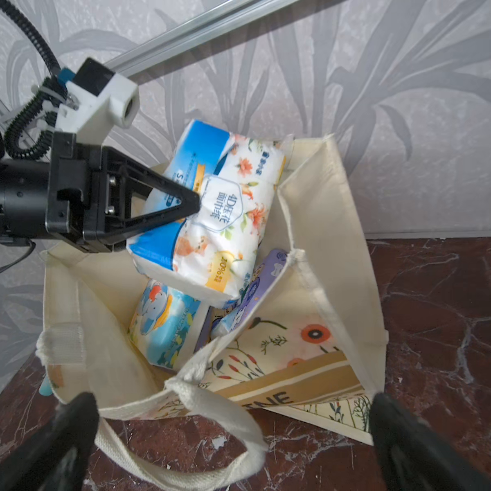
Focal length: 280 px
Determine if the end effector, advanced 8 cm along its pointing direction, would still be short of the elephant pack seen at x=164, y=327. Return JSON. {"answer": true}
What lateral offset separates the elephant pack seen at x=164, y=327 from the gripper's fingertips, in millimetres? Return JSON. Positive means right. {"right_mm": -79}
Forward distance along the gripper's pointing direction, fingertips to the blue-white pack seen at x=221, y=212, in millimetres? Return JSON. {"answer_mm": 152}
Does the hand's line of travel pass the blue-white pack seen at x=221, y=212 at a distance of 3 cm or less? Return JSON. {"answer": true}
